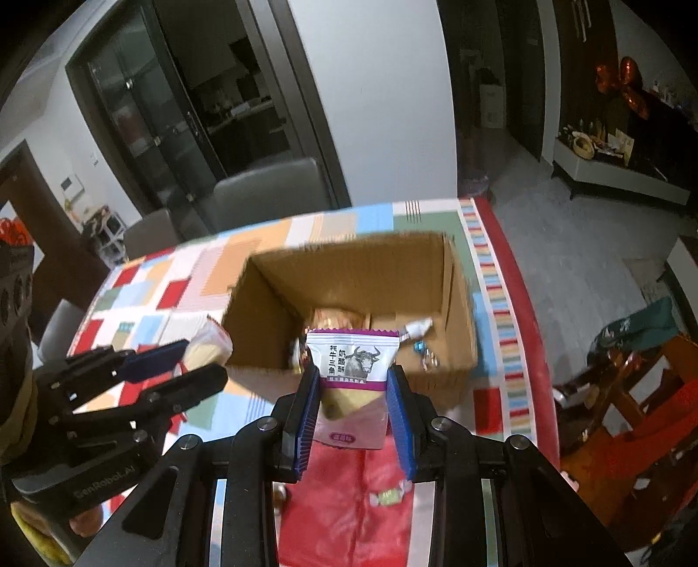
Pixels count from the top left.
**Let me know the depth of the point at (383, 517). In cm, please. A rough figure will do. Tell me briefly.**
Approximately 23 centimetres.

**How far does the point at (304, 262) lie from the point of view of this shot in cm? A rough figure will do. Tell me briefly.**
Around 31 centimetres.

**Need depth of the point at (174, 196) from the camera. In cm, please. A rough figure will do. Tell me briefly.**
Close to 153 centimetres.

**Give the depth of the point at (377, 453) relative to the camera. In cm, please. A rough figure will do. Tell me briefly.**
Estimated at 28 centimetres.

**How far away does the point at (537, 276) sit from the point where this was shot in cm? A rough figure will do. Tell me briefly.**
It's 119 centimetres away.

